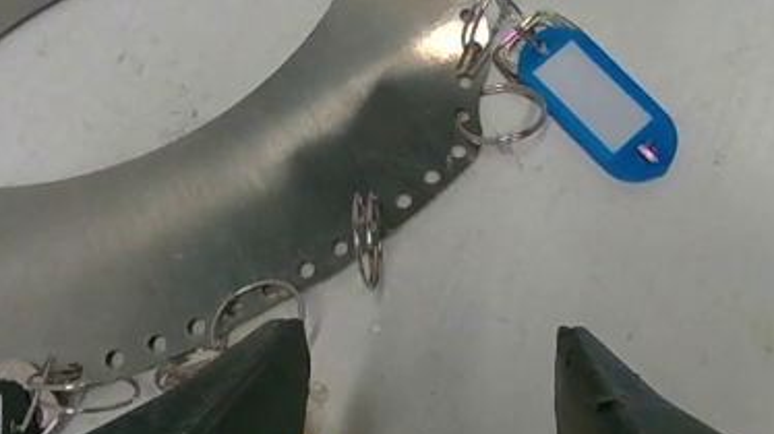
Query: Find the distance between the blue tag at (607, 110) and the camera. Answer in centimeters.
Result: That's 23 cm.
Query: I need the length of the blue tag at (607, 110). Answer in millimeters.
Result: That's around 49 mm.
